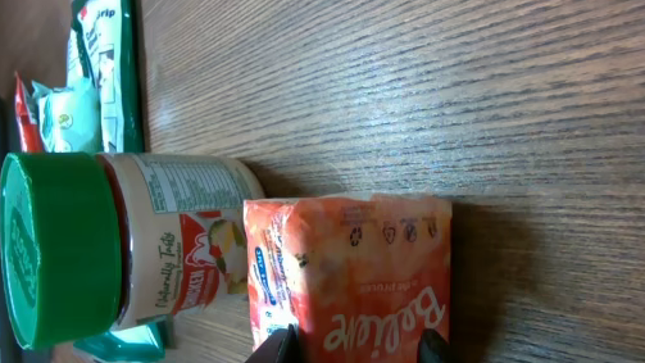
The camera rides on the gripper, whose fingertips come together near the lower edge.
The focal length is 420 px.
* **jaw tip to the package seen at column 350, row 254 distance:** 2.3 cm
